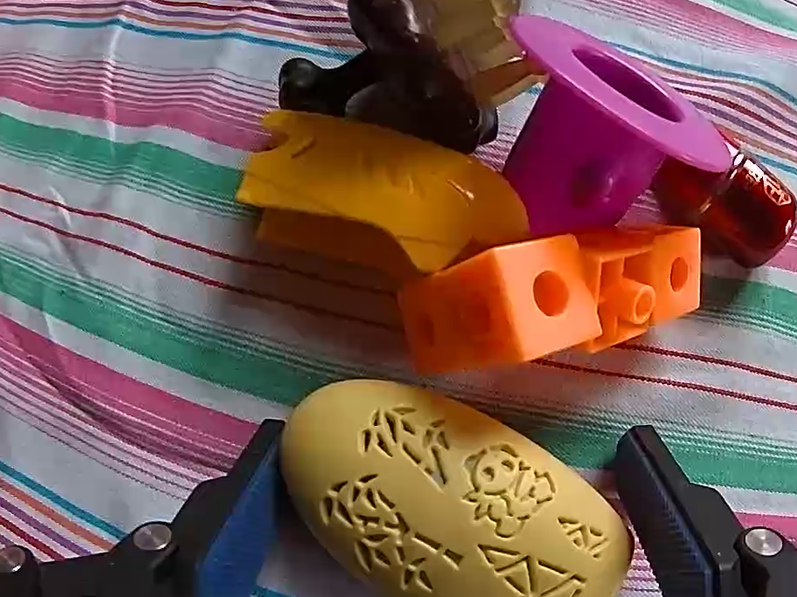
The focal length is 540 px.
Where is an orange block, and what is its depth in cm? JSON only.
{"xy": [519, 300], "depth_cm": 8.7}
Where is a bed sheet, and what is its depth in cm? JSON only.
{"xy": [82, 328], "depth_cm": 11.8}
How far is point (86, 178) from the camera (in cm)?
13.2
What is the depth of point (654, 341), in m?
0.127
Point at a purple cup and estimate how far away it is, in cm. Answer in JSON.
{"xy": [553, 170], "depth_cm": 11.0}
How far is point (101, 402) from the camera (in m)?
0.112
